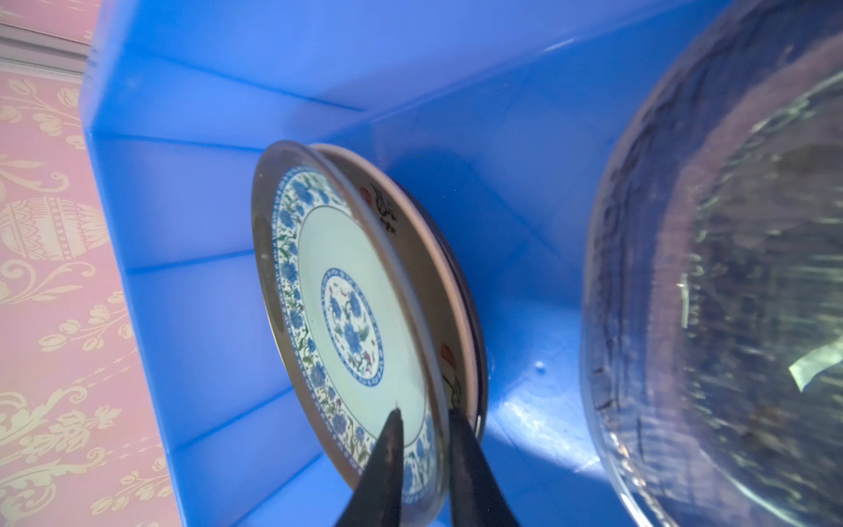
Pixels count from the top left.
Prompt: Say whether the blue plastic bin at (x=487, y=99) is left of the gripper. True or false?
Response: false

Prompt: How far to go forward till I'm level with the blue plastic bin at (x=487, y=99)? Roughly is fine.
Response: 6 centimeters forward.

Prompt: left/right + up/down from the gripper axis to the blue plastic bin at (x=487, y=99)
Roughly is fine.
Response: 3 centimeters right, 9 centimeters up.

